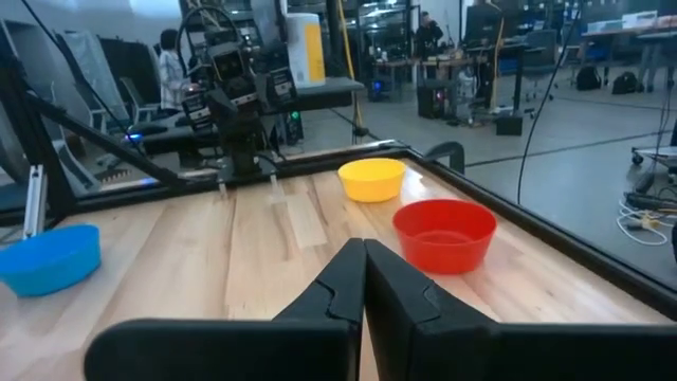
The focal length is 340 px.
Query: Turning the picture 90 degrees anticlockwise into portrait, which half would hold the red bowl at pixel 445,228, the top or bottom?
Result: top
Query: If you read the photo like a line of Hebrew text, does the light blue bowl at pixel 48,274 come before or after the middle?
Result: after
Query: Which direction, left or right, would you tug the red bowl at pixel 445,228 to get it nearer the middle of the image?
Result: left
